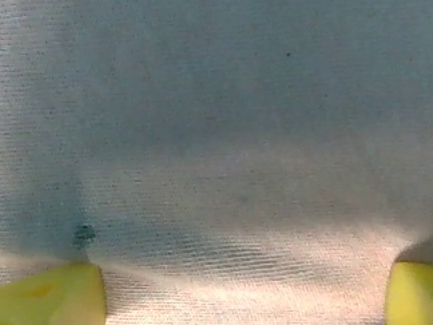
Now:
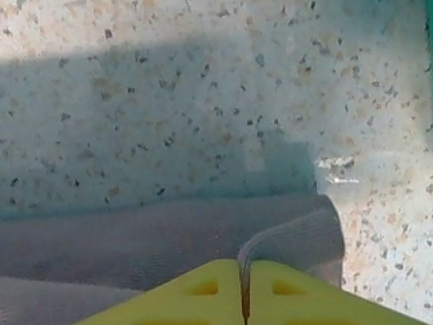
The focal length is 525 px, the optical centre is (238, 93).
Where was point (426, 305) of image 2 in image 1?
out of view
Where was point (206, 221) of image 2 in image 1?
moved
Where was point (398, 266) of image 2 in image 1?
out of view
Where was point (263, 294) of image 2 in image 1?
on the gripper
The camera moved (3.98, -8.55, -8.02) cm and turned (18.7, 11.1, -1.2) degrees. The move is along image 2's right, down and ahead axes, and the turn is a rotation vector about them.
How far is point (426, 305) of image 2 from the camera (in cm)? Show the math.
In image 1: out of view, so can't triangulate
Estimated depth ~ 16.9 cm
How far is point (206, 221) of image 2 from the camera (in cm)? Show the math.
In image 1: it moved, so can't triangulate
Estimated depth ~ 12.0 cm
